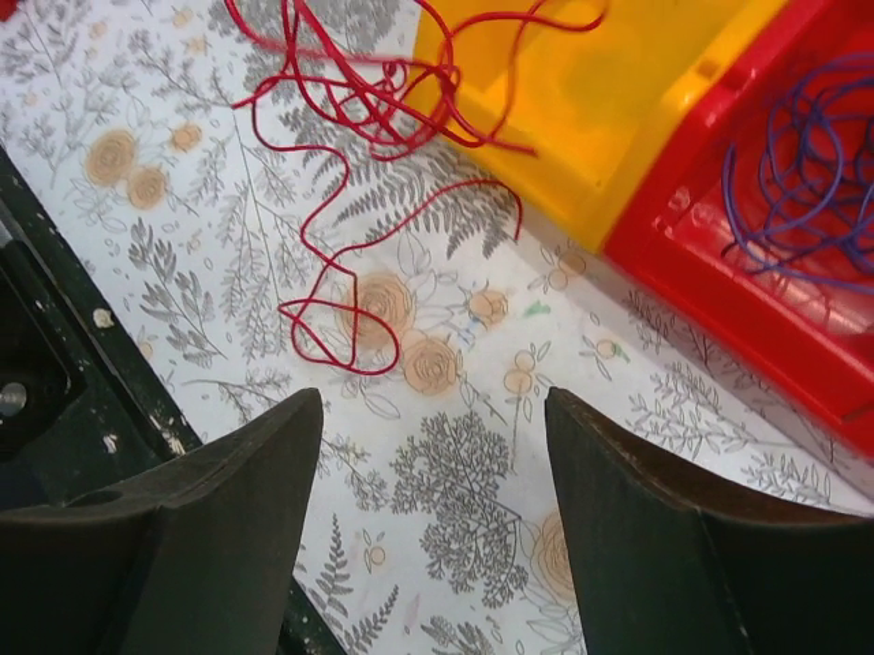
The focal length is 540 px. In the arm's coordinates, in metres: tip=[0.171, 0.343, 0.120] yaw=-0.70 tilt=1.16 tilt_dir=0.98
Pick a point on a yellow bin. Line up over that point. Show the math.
Yellow bin: at (605, 94)
Going straight down, the gripper lands at: (489, 435)
Gap right in the image ≈ 0.063 m
Gap up in the image ≈ 0.164 m
Image right, in the arm's axes = (cos(yaw), sin(yaw)) = (cos(-0.70), sin(-0.70)) = (0.765, -0.644)
Image up, in the arm's axes = (-sin(yaw), cos(yaw)) = (0.644, 0.765)
Move = gap right × image right + gap up × image up = 0.063 × (0.765, -0.644) + 0.164 × (0.644, 0.765) = (0.154, 0.085) m
New position = tip + move = (0.171, 0.343) + (0.154, 0.085) = (0.325, 0.428) m
Distance to move = √(0.154² + 0.085²) = 0.176 m
Already lined up (within 0.02 m)? 0.176 ≥ 0.02, so no
